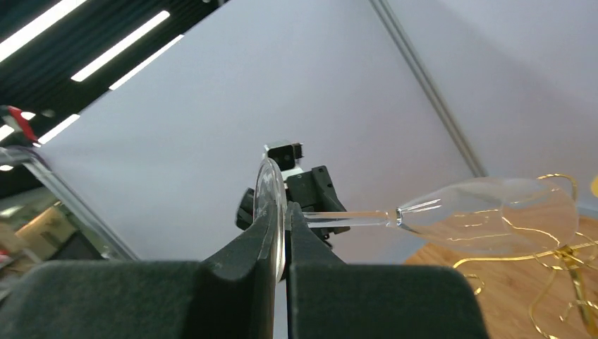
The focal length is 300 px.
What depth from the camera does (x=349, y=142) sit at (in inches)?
36.84

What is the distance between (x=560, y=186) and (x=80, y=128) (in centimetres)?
124.6

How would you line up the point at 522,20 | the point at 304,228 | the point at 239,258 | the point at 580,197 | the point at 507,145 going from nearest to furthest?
the point at 239,258 < the point at 304,228 < the point at 522,20 < the point at 580,197 < the point at 507,145

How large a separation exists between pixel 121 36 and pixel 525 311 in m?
3.326

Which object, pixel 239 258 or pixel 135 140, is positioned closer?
pixel 239 258

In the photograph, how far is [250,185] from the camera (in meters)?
0.908

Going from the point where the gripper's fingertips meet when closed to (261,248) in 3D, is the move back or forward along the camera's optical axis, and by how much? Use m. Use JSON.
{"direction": "back", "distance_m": 0.062}

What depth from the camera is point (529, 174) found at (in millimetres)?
823

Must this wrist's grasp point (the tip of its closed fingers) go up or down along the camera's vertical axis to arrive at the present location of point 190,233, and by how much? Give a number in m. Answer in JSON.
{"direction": "down", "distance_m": 0.175}

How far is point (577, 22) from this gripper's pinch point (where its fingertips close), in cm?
65.9

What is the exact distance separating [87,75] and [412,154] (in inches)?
116.83

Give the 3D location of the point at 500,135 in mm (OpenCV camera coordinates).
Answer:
(563, -88, 828)

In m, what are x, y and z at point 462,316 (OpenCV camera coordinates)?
(0.017, 0.015, 0.030)

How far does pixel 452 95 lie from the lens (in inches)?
35.37

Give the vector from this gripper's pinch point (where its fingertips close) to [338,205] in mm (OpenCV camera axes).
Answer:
(61, 30, 252)

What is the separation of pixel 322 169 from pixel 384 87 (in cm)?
58.3

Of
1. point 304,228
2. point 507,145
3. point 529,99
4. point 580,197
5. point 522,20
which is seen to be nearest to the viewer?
point 304,228

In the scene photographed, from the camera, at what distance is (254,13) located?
838 millimetres

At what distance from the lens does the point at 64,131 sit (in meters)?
0.806

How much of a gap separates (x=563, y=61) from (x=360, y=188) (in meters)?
0.563

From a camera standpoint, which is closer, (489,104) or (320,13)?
(489,104)

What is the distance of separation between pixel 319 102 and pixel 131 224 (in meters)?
0.650

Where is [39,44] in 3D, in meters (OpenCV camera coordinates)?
(-1.919, -0.917, 2.244)

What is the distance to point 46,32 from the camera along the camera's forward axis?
2.200 metres

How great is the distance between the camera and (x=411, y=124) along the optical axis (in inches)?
37.78

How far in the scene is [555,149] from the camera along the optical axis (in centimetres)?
69.7
